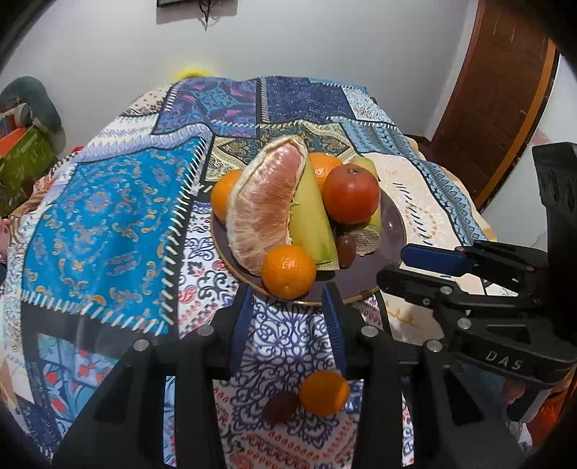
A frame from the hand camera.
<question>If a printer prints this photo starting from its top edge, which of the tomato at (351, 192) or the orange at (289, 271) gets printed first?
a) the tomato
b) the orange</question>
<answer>a</answer>
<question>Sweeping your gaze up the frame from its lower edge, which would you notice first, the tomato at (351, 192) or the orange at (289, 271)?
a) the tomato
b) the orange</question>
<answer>b</answer>
